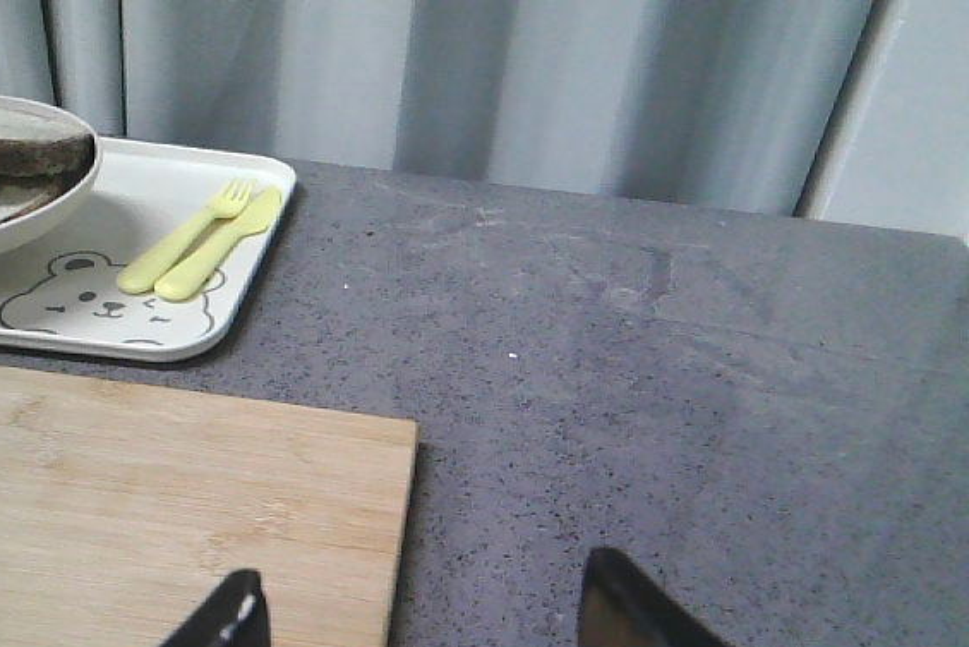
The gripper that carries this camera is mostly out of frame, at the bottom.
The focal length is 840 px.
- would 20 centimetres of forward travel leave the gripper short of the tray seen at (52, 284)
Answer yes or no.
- yes
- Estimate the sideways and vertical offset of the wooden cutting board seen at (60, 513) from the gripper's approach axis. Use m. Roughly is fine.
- left by 0.14 metres, down by 0.09 metres
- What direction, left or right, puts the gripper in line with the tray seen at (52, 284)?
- left
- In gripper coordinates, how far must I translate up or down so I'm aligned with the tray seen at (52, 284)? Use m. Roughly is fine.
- down by 0.04 metres
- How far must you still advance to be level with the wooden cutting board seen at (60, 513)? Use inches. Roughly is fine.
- 8 inches
